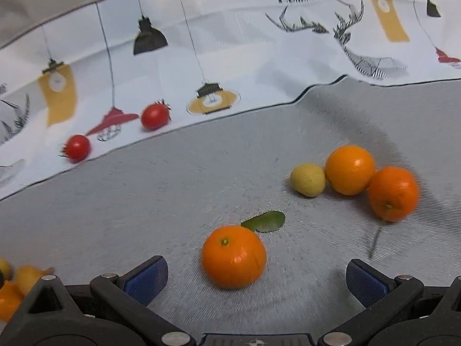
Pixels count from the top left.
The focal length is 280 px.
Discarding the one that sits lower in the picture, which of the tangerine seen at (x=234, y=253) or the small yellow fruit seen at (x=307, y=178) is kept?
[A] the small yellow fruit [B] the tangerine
[A]
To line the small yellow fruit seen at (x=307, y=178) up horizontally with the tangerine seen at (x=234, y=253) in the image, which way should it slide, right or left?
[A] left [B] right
[A]
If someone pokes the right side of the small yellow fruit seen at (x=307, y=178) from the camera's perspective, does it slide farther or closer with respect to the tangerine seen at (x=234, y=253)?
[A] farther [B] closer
[B]
